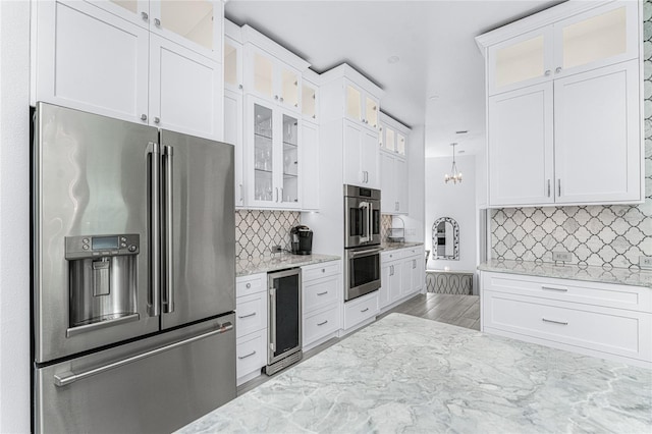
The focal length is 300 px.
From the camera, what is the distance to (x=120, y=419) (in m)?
1.47

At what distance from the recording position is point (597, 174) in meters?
2.25

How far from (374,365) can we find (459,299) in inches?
198

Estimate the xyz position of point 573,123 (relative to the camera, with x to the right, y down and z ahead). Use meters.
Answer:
(1.91, -0.72, 2.33)

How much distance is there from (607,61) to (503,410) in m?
2.77

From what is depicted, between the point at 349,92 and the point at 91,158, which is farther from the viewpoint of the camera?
the point at 349,92

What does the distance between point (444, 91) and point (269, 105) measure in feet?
8.30

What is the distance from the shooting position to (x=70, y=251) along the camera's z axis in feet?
4.37

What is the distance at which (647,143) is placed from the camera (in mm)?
2273

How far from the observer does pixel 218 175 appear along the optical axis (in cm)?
196

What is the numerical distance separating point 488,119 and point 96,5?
2904mm

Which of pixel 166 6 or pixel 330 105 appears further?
pixel 330 105

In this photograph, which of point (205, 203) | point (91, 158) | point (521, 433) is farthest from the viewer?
point (205, 203)

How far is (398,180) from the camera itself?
5.35 metres

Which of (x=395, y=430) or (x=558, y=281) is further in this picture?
(x=558, y=281)

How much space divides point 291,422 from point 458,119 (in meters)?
5.71

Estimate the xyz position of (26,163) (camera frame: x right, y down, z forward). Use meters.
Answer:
(-1.33, -0.24, 1.34)

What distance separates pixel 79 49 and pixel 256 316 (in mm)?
2023

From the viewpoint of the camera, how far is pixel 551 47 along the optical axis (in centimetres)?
243

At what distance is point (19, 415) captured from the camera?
4.23 ft

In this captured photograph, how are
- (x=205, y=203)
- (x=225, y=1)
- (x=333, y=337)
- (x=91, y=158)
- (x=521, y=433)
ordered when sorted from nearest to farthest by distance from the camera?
(x=521, y=433), (x=91, y=158), (x=205, y=203), (x=225, y=1), (x=333, y=337)

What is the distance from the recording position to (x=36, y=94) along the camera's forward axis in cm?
138

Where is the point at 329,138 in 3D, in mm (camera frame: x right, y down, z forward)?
(42, -932, 3564)
